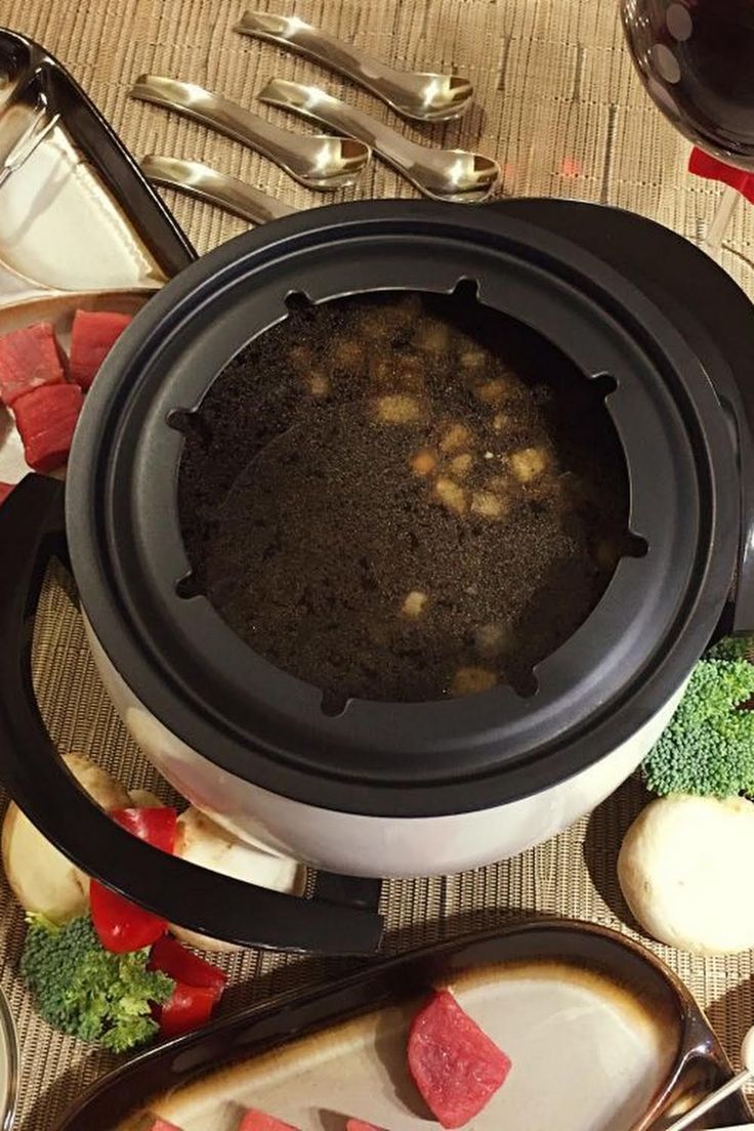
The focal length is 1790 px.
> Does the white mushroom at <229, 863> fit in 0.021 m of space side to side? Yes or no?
no
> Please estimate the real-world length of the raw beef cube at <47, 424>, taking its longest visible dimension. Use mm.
approx. 36 mm
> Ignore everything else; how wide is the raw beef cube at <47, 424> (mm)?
approx. 25 mm
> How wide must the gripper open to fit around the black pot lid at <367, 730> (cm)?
approx. 21.5 cm
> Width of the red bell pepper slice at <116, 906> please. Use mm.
approx. 32 mm
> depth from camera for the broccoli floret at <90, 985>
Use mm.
approx. 667 mm
